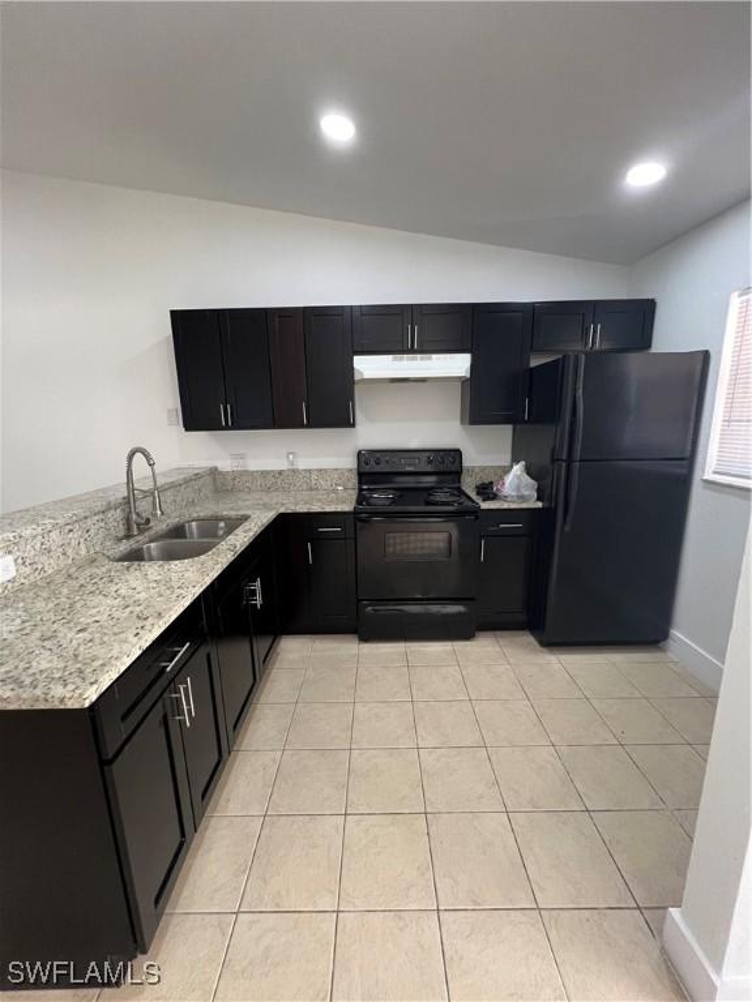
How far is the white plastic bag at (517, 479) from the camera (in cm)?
267.6
